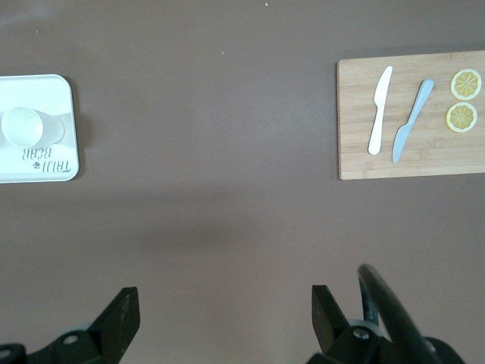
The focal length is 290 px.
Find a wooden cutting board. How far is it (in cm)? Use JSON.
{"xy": [435, 149], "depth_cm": 59.2}
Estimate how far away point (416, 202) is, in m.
0.61
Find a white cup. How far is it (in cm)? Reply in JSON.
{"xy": [27, 128], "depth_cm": 57.3}
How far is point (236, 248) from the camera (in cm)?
63.8
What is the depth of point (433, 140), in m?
0.59
